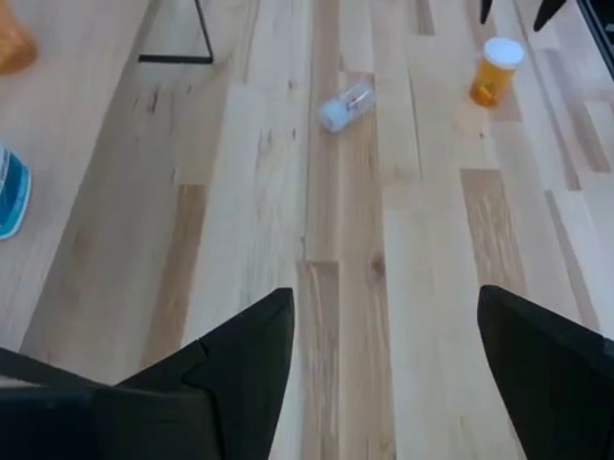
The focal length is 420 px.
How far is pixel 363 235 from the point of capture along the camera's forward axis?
403 millimetres

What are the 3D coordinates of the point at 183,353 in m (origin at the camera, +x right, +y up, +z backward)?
(-0.021, -0.021, -0.072)

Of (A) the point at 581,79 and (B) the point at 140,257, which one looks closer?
(B) the point at 140,257

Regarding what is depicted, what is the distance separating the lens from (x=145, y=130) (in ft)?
1.556

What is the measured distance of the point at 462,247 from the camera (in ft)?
1.293

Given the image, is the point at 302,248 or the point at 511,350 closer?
the point at 511,350

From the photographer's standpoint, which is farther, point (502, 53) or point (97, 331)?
point (502, 53)

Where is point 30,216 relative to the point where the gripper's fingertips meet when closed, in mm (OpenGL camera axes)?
(-174, 28, -137)

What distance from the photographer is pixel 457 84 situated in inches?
19.93

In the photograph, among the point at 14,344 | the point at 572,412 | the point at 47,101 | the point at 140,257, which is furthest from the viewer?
the point at 140,257

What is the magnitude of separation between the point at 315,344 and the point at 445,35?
1.495 ft

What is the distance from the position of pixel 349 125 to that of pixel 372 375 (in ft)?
0.906

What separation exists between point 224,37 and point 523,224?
0.435m

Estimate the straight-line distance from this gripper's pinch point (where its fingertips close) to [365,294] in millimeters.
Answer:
270

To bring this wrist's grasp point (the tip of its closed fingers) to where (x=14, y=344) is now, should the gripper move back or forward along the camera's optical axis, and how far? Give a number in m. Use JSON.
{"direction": "forward", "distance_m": 0.101}

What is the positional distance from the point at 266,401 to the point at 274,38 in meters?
0.548

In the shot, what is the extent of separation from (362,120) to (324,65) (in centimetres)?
10.2

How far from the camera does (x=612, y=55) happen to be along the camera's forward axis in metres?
0.530

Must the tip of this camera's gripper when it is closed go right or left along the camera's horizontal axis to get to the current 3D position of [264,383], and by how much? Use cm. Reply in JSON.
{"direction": "left", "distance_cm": 2.9}

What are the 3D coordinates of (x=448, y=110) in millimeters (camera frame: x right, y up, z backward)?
(170, 144, -484)

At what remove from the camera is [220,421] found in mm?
63

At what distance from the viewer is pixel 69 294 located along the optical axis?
38.2 cm

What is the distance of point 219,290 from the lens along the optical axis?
0.379 metres

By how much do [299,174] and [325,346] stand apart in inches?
7.21

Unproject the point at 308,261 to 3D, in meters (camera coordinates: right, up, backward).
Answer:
(0.003, -0.029, -0.391)

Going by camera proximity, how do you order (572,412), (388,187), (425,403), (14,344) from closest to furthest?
(572,412), (14,344), (425,403), (388,187)

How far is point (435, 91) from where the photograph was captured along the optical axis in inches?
19.69
